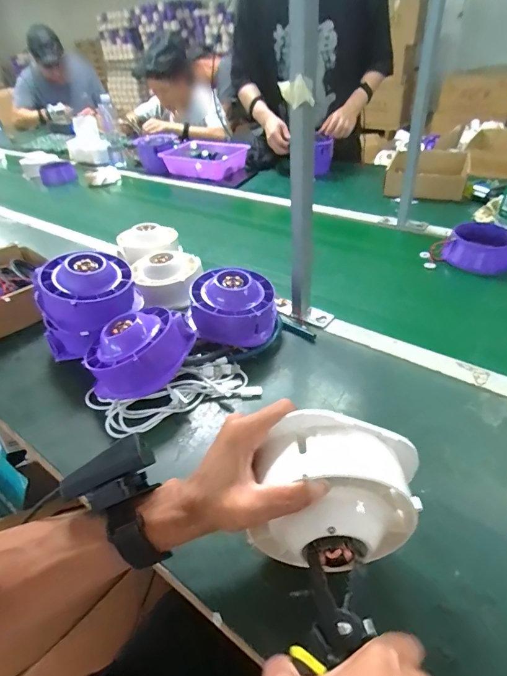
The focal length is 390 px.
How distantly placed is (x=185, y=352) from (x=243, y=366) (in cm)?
8.8

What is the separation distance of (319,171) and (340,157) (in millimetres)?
127

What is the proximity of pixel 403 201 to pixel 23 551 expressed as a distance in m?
0.919

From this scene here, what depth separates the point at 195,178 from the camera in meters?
1.336

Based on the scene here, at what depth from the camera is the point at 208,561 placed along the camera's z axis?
1.179ft

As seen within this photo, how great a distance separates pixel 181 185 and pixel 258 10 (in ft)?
1.787

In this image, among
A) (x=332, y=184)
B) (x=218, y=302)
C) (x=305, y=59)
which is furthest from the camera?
(x=332, y=184)

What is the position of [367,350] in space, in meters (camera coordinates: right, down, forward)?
(0.170, 0.018, 0.576)

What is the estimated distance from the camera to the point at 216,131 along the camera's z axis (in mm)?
1766

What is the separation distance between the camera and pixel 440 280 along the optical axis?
744 millimetres

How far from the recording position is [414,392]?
19.88 inches

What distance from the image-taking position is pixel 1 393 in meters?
0.567

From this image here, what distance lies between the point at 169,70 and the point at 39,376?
1.588 metres

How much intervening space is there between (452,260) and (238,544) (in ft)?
2.175

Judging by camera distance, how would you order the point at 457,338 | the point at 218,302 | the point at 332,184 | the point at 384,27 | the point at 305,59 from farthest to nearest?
the point at 384,27, the point at 332,184, the point at 457,338, the point at 218,302, the point at 305,59

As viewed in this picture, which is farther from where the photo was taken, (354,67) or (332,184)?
(354,67)

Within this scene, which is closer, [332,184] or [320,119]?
[332,184]

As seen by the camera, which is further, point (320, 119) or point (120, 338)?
point (320, 119)

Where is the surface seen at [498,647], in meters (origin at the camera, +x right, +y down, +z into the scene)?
(0.190, 0.240, 0.299)

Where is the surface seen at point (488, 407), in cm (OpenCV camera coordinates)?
(29.2, 8.6, 47.9)

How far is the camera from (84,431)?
0.517 m

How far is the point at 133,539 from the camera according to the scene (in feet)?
0.980

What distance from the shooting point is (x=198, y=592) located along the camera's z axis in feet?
1.144
